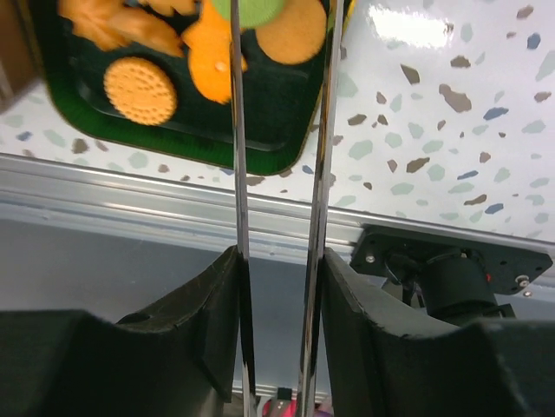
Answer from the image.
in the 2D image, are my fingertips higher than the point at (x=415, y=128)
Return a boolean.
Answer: False
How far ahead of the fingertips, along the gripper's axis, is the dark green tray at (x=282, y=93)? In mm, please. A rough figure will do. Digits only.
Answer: 138
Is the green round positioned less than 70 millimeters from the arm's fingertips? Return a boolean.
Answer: False
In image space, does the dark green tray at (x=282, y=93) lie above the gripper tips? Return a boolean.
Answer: True
